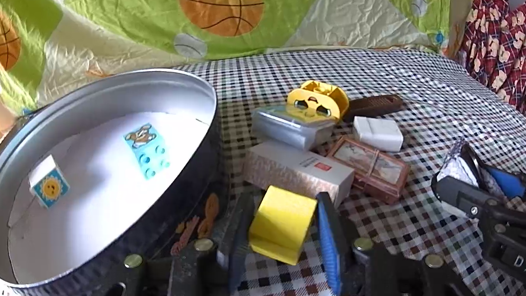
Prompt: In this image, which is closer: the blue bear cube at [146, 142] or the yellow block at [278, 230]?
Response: yellow block

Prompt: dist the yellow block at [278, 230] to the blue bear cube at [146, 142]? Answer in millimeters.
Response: 144

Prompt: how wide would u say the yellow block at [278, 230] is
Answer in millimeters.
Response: 25

